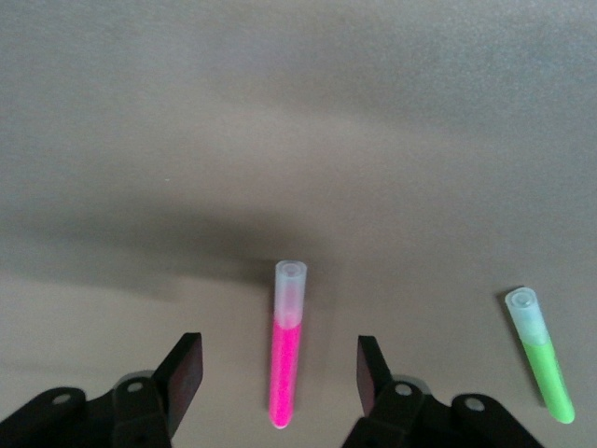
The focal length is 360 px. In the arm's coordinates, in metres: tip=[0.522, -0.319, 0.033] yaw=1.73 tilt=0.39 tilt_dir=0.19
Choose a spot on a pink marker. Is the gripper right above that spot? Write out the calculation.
Pink marker: at (291, 273)
Where the gripper would land: (280, 319)
Offset right in the image ≈ 0.006 m
Offset up in the image ≈ 0.027 m
Image right, in the arm's axes = (cos(yaw), sin(yaw)) = (cos(1.73), sin(1.73)) = (-0.159, 0.987)
Image up, in the arm's axes = (-sin(yaw), cos(yaw)) = (-0.987, -0.159)
Move = offset right × image right + offset up × image up = 0.006 × (-0.159, 0.987) + 0.027 × (-0.987, -0.159) = (-0.028, 0.002) m
Target = tip + move = (0.522, -0.319) + (-0.028, 0.002) = (0.494, -0.317) m
Distance to move = √((-0.028)² + 0.002²) = 0.028 m
Lined up (within 0.02 m)? 0.028 ≥ 0.02, so no
